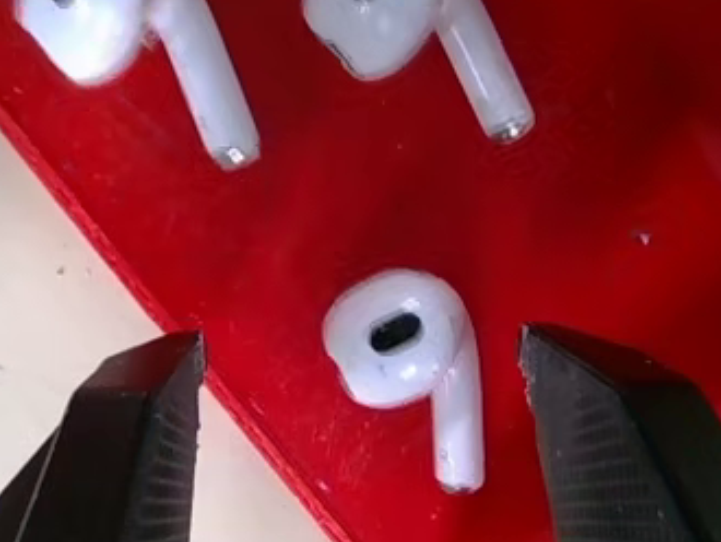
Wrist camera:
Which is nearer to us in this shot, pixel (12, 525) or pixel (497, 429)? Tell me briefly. Pixel (12, 525), it seems.
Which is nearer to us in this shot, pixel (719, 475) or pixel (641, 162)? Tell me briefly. Pixel (719, 475), it seems.
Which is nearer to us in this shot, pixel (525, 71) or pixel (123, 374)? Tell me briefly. Pixel (123, 374), it seems.
